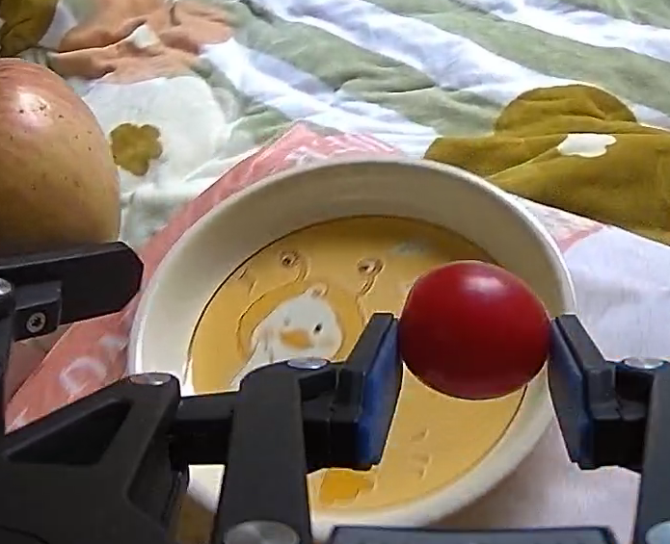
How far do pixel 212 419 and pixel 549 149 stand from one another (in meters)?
0.601

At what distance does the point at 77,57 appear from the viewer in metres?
0.892

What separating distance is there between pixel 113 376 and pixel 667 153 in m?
0.510

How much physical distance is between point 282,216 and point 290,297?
0.046m

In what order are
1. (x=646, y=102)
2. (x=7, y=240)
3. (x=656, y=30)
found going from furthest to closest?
(x=656, y=30)
(x=646, y=102)
(x=7, y=240)

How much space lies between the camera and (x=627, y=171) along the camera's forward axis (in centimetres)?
59.6

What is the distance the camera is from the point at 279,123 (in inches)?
30.17

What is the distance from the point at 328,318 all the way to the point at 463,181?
3.72 inches

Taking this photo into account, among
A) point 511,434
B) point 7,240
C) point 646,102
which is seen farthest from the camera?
point 646,102

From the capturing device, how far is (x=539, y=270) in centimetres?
31.4

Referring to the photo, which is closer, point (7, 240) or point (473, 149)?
point (7, 240)

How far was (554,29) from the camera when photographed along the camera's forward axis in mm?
777

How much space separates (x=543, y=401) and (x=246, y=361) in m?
0.143

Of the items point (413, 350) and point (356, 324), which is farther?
point (356, 324)

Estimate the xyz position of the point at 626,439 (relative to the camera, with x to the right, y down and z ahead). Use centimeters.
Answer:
(4.2, 2.6, 9.8)

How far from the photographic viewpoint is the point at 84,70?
0.882 meters

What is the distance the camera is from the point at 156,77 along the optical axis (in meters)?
0.830

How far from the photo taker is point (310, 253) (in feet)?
1.232

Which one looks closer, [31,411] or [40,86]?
[40,86]

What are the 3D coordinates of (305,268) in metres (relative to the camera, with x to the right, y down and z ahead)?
(-0.015, -0.002, 0.371)

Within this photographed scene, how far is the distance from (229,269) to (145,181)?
0.390m

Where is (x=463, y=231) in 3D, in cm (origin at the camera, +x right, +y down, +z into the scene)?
(6.4, -2.0, 35.6)

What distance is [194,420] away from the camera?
97 mm
